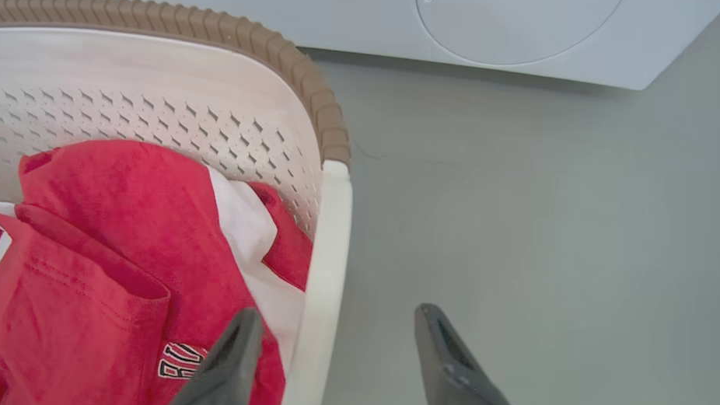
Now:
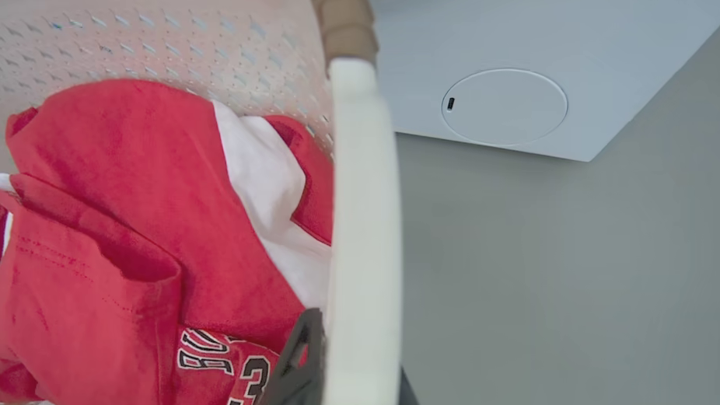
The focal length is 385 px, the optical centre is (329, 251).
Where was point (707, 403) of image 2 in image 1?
[700, 391]
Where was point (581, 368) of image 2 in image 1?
[564, 360]
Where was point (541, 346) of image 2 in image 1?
[520, 336]
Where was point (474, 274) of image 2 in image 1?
[442, 258]
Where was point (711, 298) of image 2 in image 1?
[699, 274]
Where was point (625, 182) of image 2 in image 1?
[603, 149]
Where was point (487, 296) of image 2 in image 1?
[458, 283]
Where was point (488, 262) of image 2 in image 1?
[458, 243]
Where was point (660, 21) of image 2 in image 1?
out of view
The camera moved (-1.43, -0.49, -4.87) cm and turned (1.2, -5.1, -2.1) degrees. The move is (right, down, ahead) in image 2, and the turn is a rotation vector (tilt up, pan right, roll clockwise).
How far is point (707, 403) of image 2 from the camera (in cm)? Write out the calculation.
In image 1: (700, 391)
Lens distortion: too large to triangulate
Depth ~ 26.0 cm
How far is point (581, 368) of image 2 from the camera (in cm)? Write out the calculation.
In image 1: (564, 360)
Lens distortion: small
Without the rotation = (564, 360) rotated by (-1.2, 5.1, 2.1) degrees = (611, 386)
Shift in x = 611 - 581 = 30 px
Pixels from centre = 611 - 329 = 282 px
Depth = (focal length * move right - pixels from centre * move ahead) / shift = (385 * (-1.43) - 282 * (-4.87)) / 30 = (-550.55 - (-1373.34)) / 30 = 822.79 / 30 = 27.4 cm
